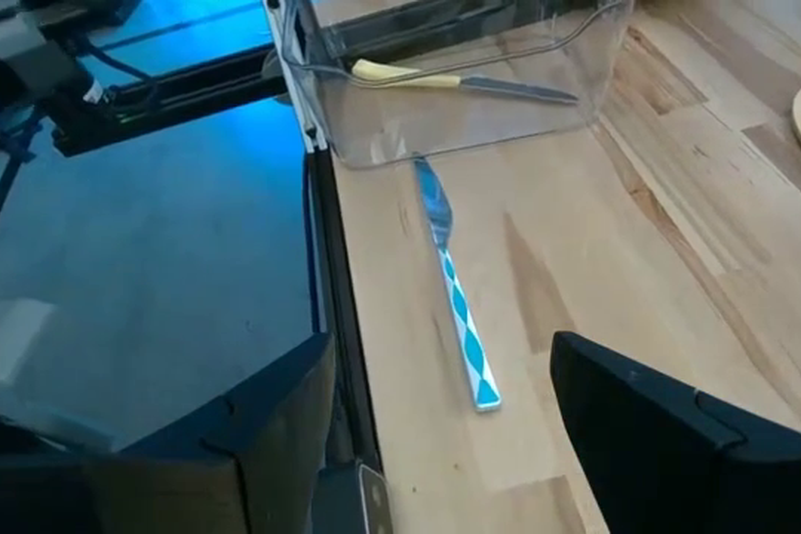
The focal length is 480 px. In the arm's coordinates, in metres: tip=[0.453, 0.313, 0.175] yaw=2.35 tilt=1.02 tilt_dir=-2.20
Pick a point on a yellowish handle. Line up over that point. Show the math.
Yellowish handle: at (448, 80)
Spot straight below the gripper: (511, 501)
Error right in the picture ≈ -0.009 m
Error up in the picture ≈ 0.362 m
Picture right, in the arm's axes = (cos(yaw), sin(yaw)) = (cos(2.35), sin(2.35)) = (-0.703, 0.711)
Picture up, in the arm's axes = (-sin(yaw), cos(yaw)) = (-0.711, -0.703)
Move = error right × picture right + error up × picture up = -0.009 × (-0.703, 0.711) + 0.362 × (-0.711, -0.703) = (-0.251, -0.261) m
New position = tip + move = (0.453, 0.313) + (-0.251, -0.261) = (0.202, 0.052) m
Length of the move = √((-0.251)² + (-0.261)²) = 0.362 m
Lined up to begin with (within 0.02 m)? 0.362 ≥ 0.02, so no
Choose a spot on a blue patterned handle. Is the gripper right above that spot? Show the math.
Blue patterned handle: at (462, 318)
Spot straight below the gripper: (511, 501)
Error right in the picture ≈ -0.016 m
Error up in the picture ≈ 0.106 m
Picture right, in the arm's axes = (cos(yaw), sin(yaw)) = (cos(2.35), sin(2.35)) = (-0.703, 0.711)
Picture up, in the arm's axes = (-sin(yaw), cos(yaw)) = (-0.711, -0.703)
Move = error right × picture right + error up × picture up = -0.016 × (-0.703, 0.711) + 0.106 × (-0.711, -0.703) = (-0.064, -0.086) m
New position = tip + move = (0.453, 0.313) + (-0.064, -0.086) = (0.389, 0.227) m
Length of the move = √((-0.064)² + (-0.086)²) = 0.107 m
Lined up (within 0.02 m)? 0.107 ≥ 0.02, so no
